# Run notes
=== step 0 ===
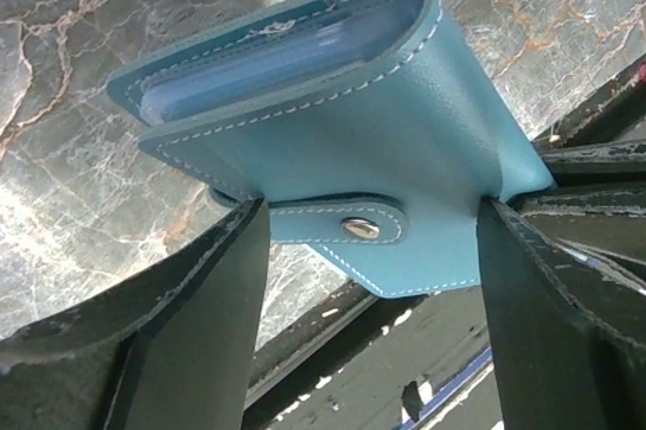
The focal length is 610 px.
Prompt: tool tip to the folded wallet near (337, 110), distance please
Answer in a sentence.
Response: The Euclidean distance from the gripper fingertips to the folded wallet near (337, 110) is 4.6 centimeters.

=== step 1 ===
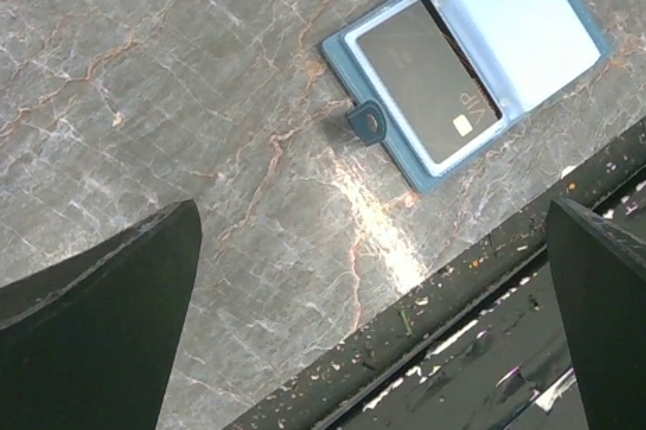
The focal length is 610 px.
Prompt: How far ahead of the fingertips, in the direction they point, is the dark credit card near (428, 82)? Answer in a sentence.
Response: The along-axis distance from the fingertips to the dark credit card near (428, 82) works out to 16.6 centimeters.

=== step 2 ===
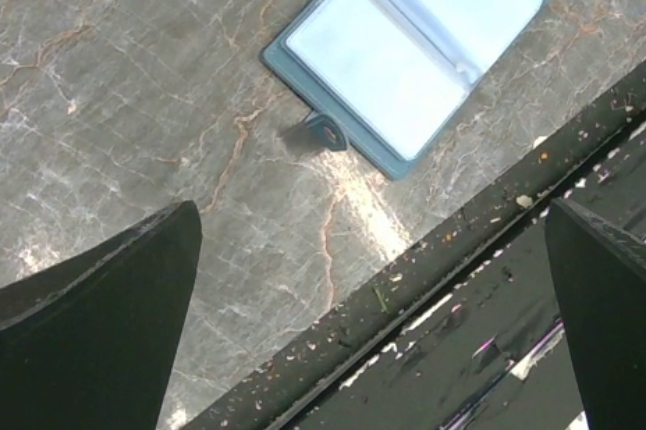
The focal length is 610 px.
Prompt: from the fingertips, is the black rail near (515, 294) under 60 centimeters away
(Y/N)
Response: Y.

